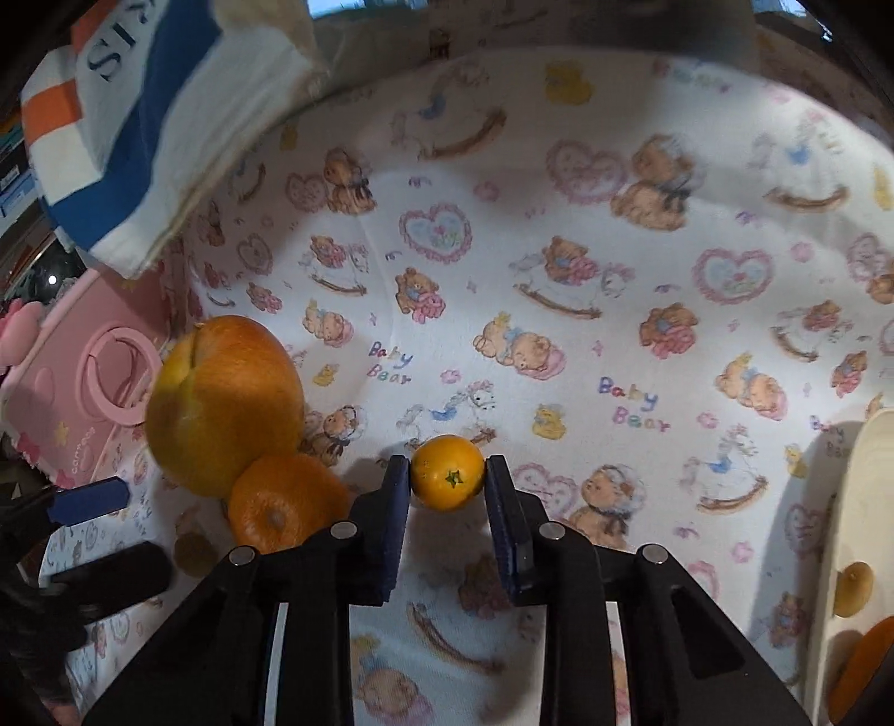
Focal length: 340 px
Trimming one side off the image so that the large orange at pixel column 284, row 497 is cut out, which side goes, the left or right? left
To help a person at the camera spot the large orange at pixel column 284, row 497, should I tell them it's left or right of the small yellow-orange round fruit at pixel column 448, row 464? left
